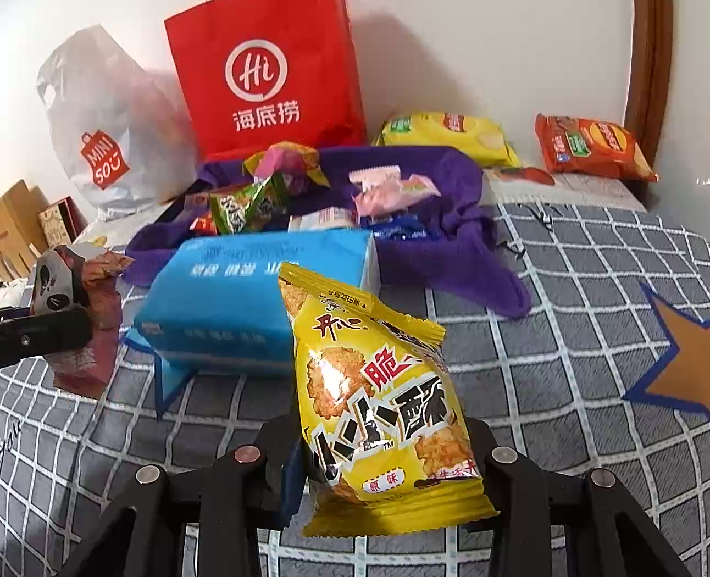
Which is closer to where the photo was taken from, the yellow rice-cracker packet at 375,403 or the orange chip bag at 592,145? Tell me briefly.
That's the yellow rice-cracker packet.
Quick one: depth of the red Haidilao paper bag at 271,68? Tell me briefly.
33.9 centimetres from the camera.
Please estimate how far the red Haidilao paper bag at 271,68 lies from the orange chip bag at 592,145. Tell me briefly.
Roughly 43.8 centimetres in a straight line.
Can you measure the yellow chip bag at 447,137 to the yellow rice-cracker packet at 375,403? Tell me briefly.
I get 39.7 centimetres.
How far away does the yellow chip bag at 447,137 sit from the point where this was shot? Tell me briefly.
Estimated at 38.8 centimetres.
Report the point-to-point distance between the blue tissue pack at 260,299 and the spot at 518,459. Tell me briefly.
About 15.1 centimetres, straight-line.
What's farther from the viewpoint: the blue tissue pack at 260,299 or the spot at 180,271? Tell me briefly.
My answer is the spot at 180,271.
Say the depth of the spot at 519,407. Tell me briefly.
Approximately 17.1 centimetres.
